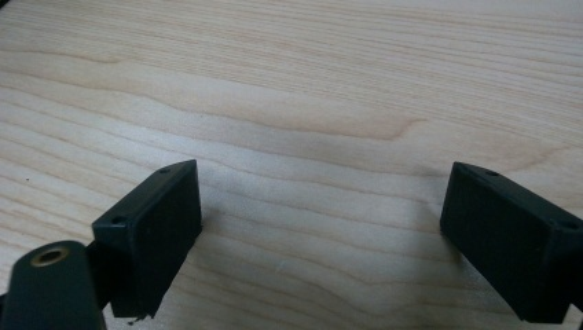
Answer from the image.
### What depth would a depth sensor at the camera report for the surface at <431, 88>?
5.0 inches

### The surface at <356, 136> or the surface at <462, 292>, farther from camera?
The surface at <356, 136>

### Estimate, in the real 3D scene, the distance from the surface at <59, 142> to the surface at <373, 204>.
4.8 inches

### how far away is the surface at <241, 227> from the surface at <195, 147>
1.5 inches

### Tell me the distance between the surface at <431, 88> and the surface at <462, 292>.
3.2 inches

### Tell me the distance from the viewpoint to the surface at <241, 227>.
3.9 inches

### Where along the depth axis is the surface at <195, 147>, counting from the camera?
4.5 inches

